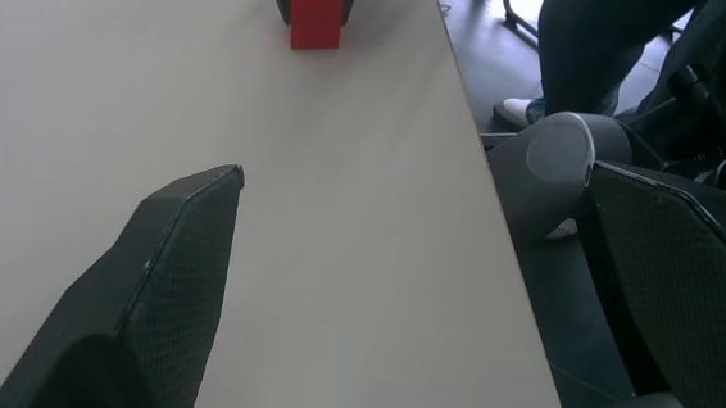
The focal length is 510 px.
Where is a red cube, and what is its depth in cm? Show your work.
Position in the image: (316, 10)
Edge pixels: (291, 8), (343, 8)
Apparent size = 343 − 291 = 52 px
True size ≈ 3.0 cm
Distance from the camera = focal length × true size / apparent size = 510 × 3.0 / 52 = 29.4 cm
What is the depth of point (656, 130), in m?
0.45
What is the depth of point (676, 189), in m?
0.08
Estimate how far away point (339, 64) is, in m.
0.30
